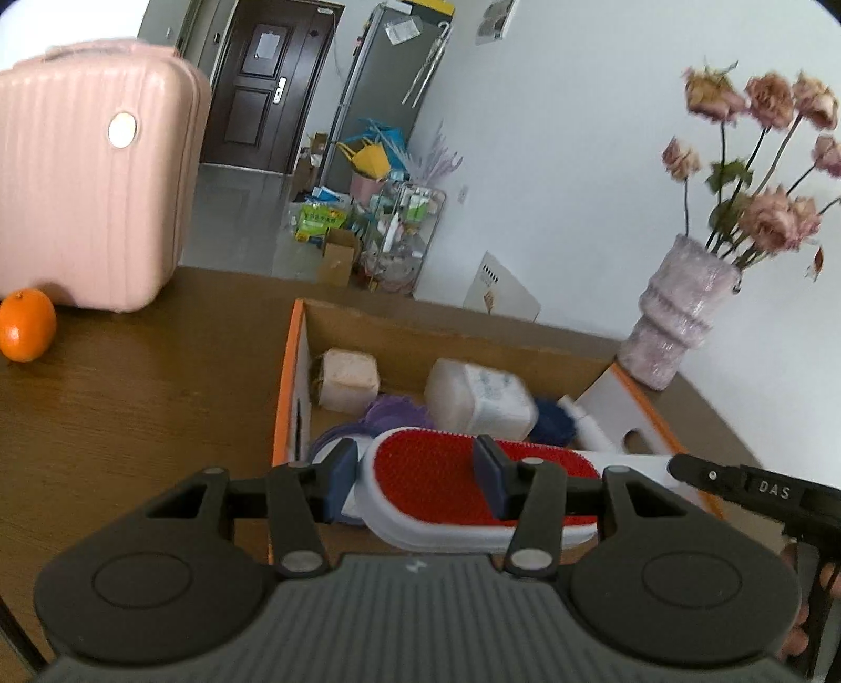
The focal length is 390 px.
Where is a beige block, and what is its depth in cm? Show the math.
Position in the image: (350, 381)
Edges: (344, 413), (354, 351)
Size in the image = sqrt((354 - 344)**2 + (413 - 351)**2) = 63 px
Real size ~ 5.1 cm
Depth = focal length * real size / size in the image = 390 * 5.1 / 63 = 31.6 cm
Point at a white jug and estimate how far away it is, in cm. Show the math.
Position in the image: (473, 394)
Edges: (424, 391), (537, 410)
Size in the image = sqrt((537 - 424)**2 + (410 - 391)**2) = 115 px
Real size ~ 9.9 cm
Depth = focal length * real size / size in the image = 390 * 9.9 / 115 = 33.6 cm
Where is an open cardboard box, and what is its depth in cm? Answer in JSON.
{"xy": [295, 368], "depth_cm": 22.6}
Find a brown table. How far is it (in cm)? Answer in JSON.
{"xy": [132, 394], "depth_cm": 23.8}
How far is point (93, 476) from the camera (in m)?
0.174
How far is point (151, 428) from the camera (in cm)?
22.4
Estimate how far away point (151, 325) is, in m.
0.304
